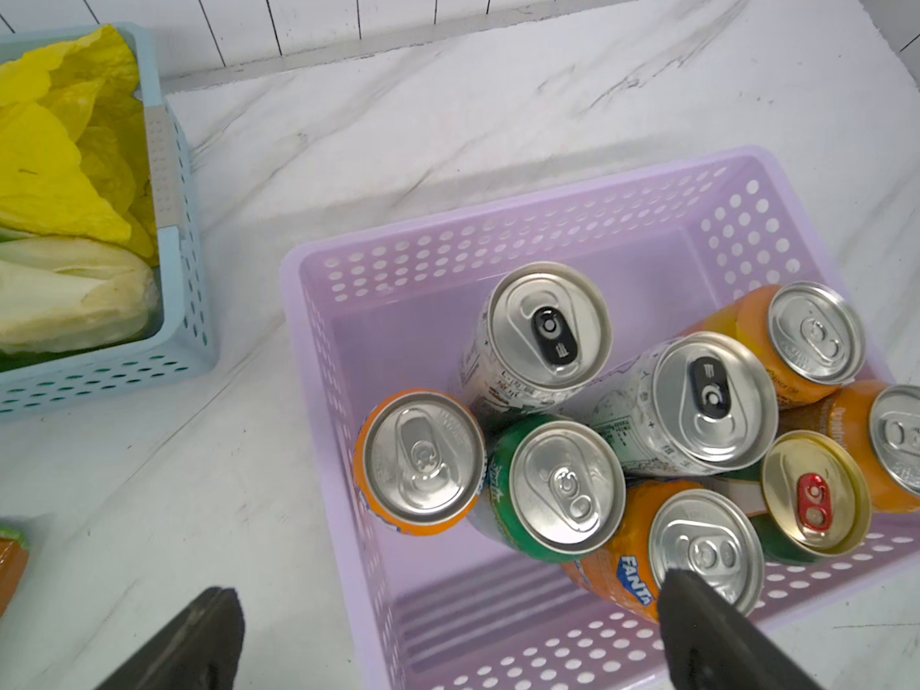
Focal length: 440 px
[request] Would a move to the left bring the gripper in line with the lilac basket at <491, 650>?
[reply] nope
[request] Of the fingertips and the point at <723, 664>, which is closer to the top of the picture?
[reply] the fingertips
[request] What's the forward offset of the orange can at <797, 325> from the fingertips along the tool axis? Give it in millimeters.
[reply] 147 mm
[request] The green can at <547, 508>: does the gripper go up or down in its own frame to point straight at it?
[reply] down
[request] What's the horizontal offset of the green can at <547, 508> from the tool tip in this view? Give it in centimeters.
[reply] right 5.3 cm
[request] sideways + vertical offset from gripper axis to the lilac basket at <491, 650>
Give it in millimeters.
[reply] right 41 mm; down 185 mm
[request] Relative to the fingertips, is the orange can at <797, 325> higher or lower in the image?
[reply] higher
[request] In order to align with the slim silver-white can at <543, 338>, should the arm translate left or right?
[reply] right
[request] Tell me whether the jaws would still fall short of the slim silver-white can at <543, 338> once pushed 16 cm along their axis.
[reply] nope
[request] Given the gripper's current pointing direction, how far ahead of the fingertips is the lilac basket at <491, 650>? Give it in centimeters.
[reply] 10.0 cm
